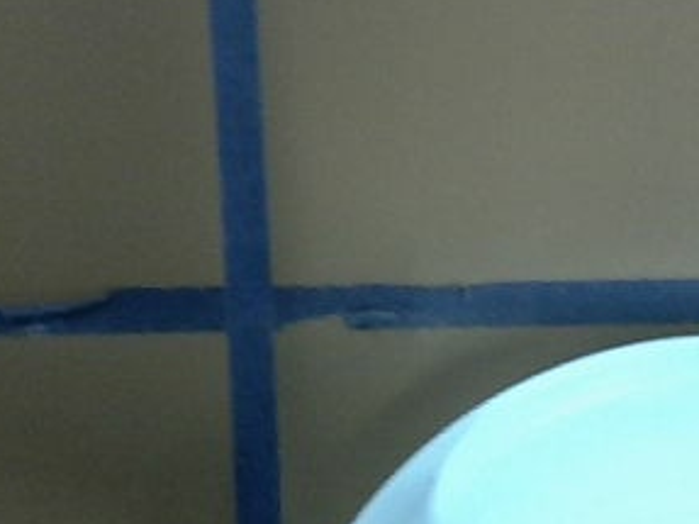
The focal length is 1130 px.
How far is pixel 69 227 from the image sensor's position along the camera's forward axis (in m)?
0.256

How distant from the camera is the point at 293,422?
0.253m

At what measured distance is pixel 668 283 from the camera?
0.245 metres

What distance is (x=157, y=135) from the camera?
254 millimetres

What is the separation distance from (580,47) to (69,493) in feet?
0.489

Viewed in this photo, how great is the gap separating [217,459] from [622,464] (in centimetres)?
9.0

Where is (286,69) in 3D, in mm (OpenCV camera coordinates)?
(-13, -41, 252)

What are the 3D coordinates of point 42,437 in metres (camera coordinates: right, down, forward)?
(-0.067, 0.039, 0.258)

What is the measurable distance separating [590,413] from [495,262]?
1.55 inches

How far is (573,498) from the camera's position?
243 millimetres

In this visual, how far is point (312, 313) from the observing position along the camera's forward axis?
251 millimetres

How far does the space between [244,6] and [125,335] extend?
75 mm

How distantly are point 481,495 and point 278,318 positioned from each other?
5.9cm

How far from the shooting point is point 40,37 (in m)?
0.256

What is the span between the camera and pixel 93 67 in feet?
0.838

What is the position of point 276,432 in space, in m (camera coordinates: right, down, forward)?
(-0.016, 0.038, 0.253)

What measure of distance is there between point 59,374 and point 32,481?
2.5 centimetres

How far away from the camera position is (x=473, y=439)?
242 millimetres
